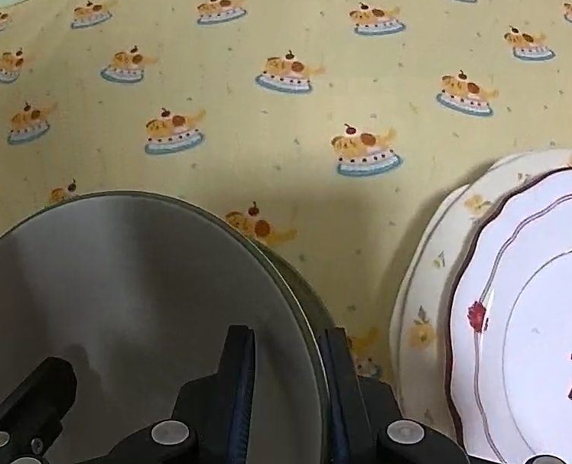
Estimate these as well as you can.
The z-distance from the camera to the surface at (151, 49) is 313 millimetres.
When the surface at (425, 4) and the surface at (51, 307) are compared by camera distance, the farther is the surface at (425, 4).
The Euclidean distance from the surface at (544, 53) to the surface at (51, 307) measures 343 millimetres.
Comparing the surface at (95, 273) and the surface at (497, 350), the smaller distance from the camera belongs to the surface at (95, 273).
